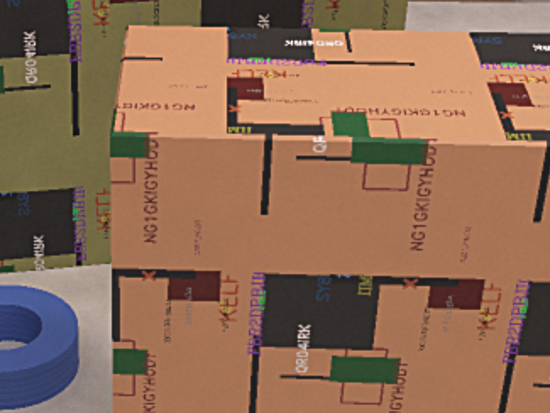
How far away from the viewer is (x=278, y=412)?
33.8cm

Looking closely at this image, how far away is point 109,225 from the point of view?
629 millimetres

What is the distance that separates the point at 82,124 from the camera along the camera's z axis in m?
0.600

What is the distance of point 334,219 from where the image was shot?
31.1 cm
